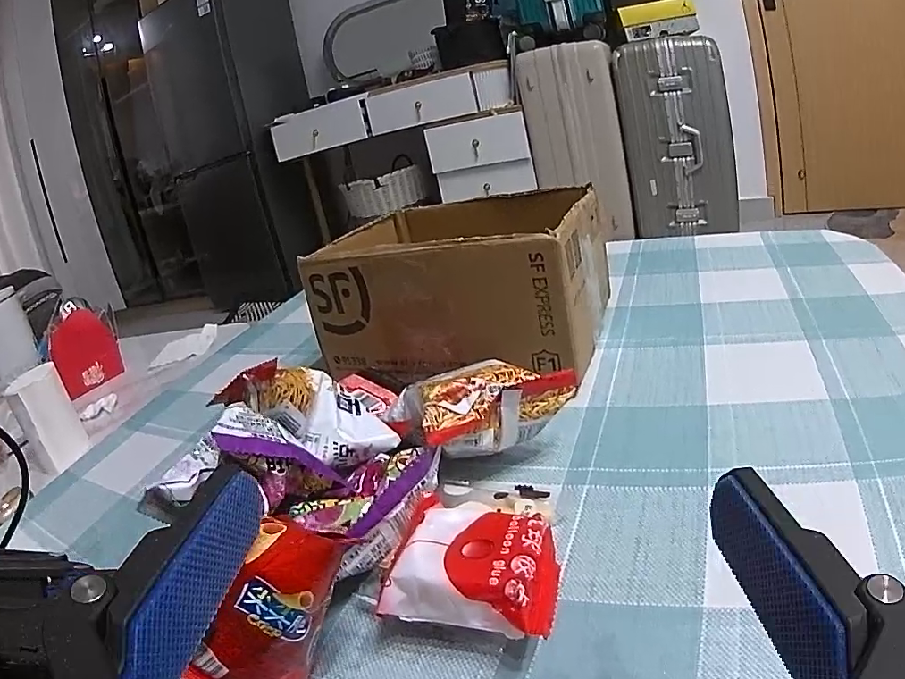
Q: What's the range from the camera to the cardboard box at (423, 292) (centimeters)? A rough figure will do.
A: Roughly 39 centimeters
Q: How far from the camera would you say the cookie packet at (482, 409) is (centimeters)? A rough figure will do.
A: Roughly 29 centimeters
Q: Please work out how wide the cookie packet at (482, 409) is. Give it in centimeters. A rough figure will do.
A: Roughly 5 centimeters
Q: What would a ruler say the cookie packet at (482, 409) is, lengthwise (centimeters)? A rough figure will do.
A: Roughly 10 centimeters
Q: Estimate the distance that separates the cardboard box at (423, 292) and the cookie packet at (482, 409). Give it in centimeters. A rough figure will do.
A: Roughly 13 centimeters
